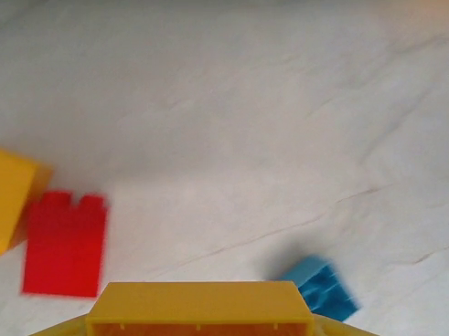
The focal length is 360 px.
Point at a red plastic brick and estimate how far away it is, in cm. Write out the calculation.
Position in the image: (66, 231)
Opposite edges: (61, 294), (69, 192)
Apparent span = √((69 − 61)² + (294 − 192)²) = 102 px
Actual span ≈ 4.3 cm
Distance = focal length × actual span ÷ apparent span = 360 × 4.3 ÷ 102 = 15.2 cm
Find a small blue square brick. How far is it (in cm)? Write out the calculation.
Position in the image: (315, 278)
Opposite edges: (297, 264), (349, 315)
Apparent span = √((349 − 297)² + (315 − 264)²) = 73 px
Actual span ≈ 3.6 cm
Distance = focal length × actual span ÷ apparent span = 360 × 3.6 ÷ 73 = 17.8 cm
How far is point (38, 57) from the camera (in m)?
0.172
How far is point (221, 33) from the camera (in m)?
0.187
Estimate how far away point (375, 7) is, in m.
0.201
